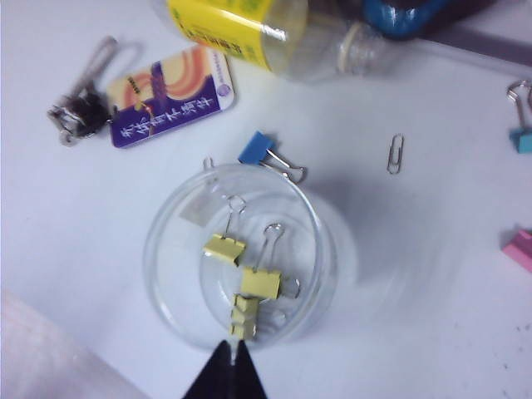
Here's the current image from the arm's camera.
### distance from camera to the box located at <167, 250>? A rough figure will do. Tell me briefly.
About 279mm from the camera.

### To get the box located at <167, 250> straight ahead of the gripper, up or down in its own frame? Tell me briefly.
Shift down.

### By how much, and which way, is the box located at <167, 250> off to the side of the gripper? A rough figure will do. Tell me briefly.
About 71mm to the left.

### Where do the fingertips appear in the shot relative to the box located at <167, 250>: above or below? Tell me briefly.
In the shot, the fingertips are below the box located at <167, 250>.

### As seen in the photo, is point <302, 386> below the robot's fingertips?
Yes.

